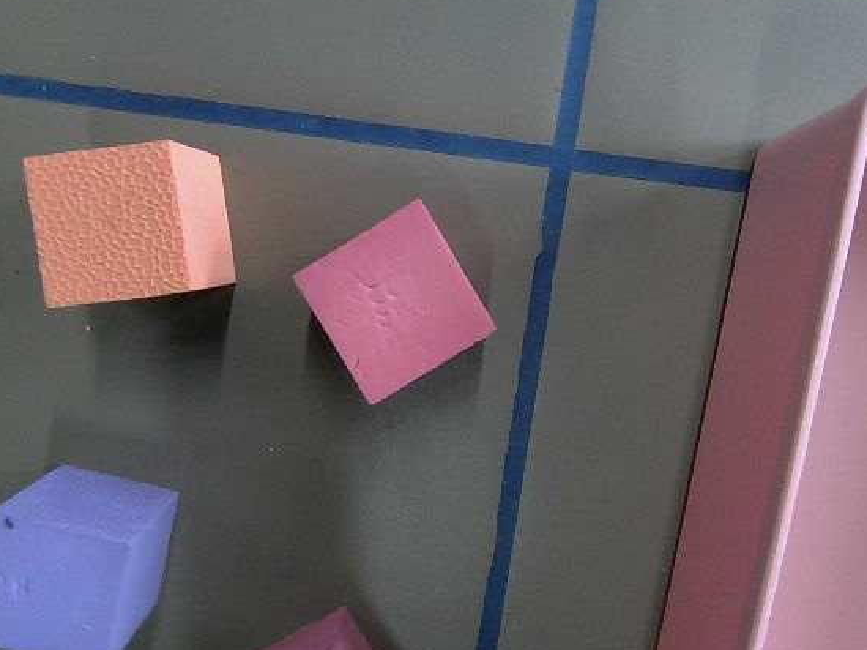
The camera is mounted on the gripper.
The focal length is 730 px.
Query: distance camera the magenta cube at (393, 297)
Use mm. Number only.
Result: 290
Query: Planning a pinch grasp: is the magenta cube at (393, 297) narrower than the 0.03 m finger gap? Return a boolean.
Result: False
